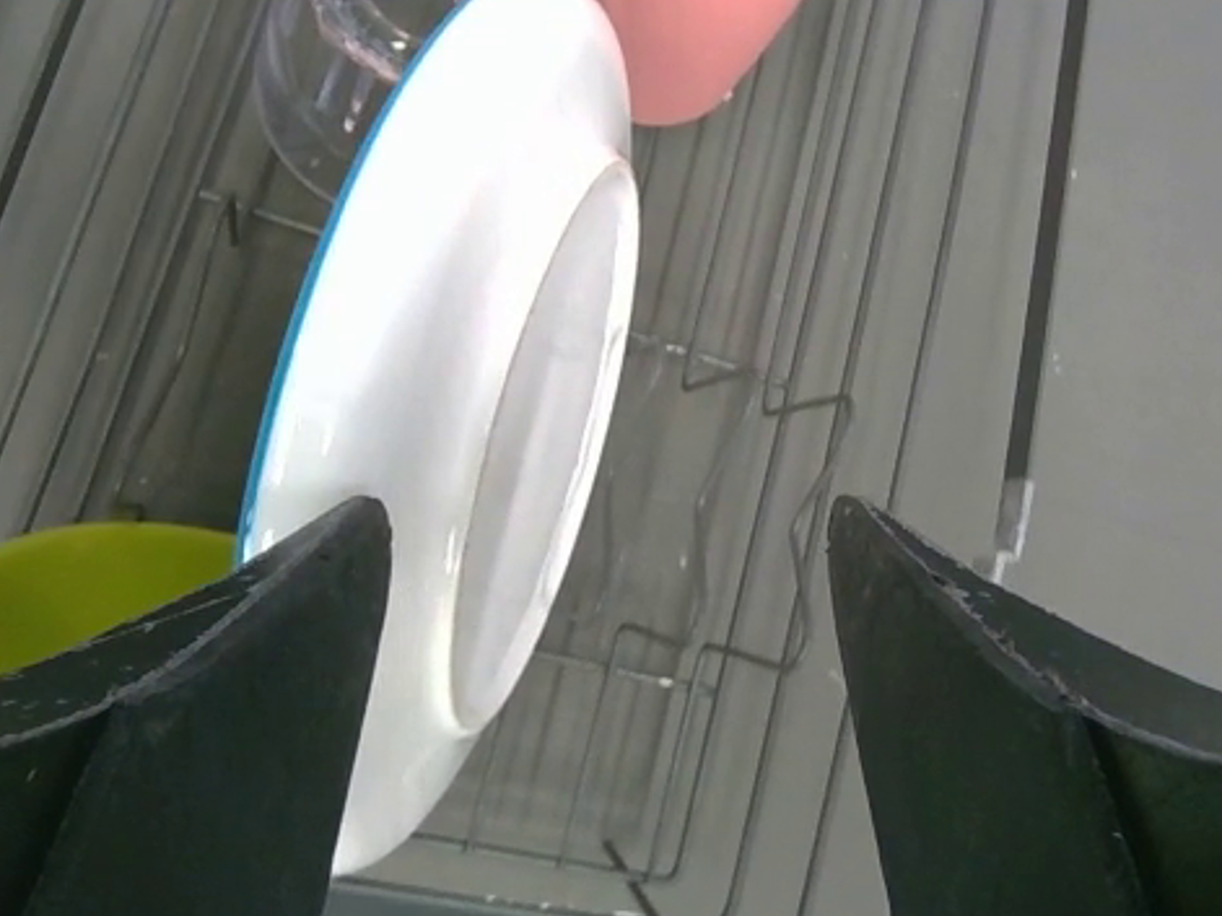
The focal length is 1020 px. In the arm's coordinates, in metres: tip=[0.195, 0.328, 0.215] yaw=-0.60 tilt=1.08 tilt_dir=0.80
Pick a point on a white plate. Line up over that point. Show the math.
White plate: at (491, 377)
Spot straight below the gripper: (479, 539)
Offset right in the image: about -0.012 m
Offset up in the image: about 0.026 m
Image right, in the arm's axes = (cos(yaw), sin(yaw)) = (cos(-0.60), sin(-0.60)) = (0.825, -0.565)
Image up, in the arm's axes = (-sin(yaw), cos(yaw)) = (0.565, 0.825)
Move = offset right * image right + offset up * image up = -0.012 * (0.825, -0.565) + 0.026 * (0.565, 0.825) = (0.005, 0.028) m
Goal = tip + move = (0.195, 0.328) + (0.005, 0.028) = (0.200, 0.356) m
Length of the move = sqrt(0.005^2 + 0.028^2) = 0.028 m
Already lined up (within 0.02 m)? 0.028 >= 0.02, so no
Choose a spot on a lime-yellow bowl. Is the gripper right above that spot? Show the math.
Lime-yellow bowl: at (50, 598)
Spot straight below the gripper: (479, 539)
Offset right in the image: about -0.099 m
Offset up in the image: about -0.015 m
Image right, in the arm's axes = (cos(yaw), sin(yaw)) = (cos(-0.60), sin(-0.60)) = (0.825, -0.565)
Image up, in the arm's axes = (-sin(yaw), cos(yaw)) = (0.565, 0.825)
Move = offset right * image right + offset up * image up = -0.099 * (0.825, -0.565) + (-0.015) * (0.565, 0.825) = (-0.090, 0.044) m
Goal = tip + move = (0.195, 0.328) + (-0.090, 0.044) = (0.105, 0.372) m
Length of the move = sqrt((-0.090)^2 + 0.044^2) = 0.100 m
Lined up (within 0.02 m)? 0.100 >= 0.02, so no
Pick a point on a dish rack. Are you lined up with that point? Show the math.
Dish rack: at (1054, 144)
Spot straight below the gripper: (479, 539)
Offset right in the image: about 0.265 m
Offset up in the image: about 0.178 m
Image right, in the arm's axes = (cos(yaw), sin(yaw)) = (cos(-0.60), sin(-0.60)) = (0.825, -0.565)
Image up, in the arm's axes = (-sin(yaw), cos(yaw)) = (0.565, 0.825)
Move = offset right * image right + offset up * image up = 0.265 * (0.825, -0.565) + 0.178 * (0.565, 0.825) = (0.319, -0.003) m
Goal = tip + move = (0.195, 0.328) + (0.319, -0.003) = (0.514, 0.325) m
Length of the move = sqrt(0.319^2 + (-0.003)^2) = 0.319 m
Lined up (within 0.02 m)? 0.319 >= 0.02, so no
